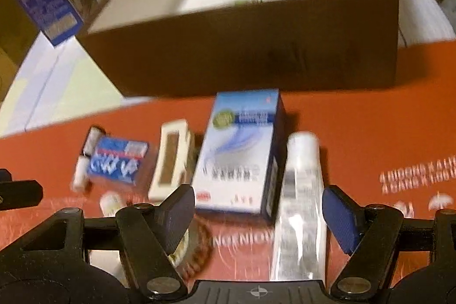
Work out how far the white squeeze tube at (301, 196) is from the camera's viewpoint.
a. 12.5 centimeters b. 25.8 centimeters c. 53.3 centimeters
b
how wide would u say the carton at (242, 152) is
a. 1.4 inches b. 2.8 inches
b
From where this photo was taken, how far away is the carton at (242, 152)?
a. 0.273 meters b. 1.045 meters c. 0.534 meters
a
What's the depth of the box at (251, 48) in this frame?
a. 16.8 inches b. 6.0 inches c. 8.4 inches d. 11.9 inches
d
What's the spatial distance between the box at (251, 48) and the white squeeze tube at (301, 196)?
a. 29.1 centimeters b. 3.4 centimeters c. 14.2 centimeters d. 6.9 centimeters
c
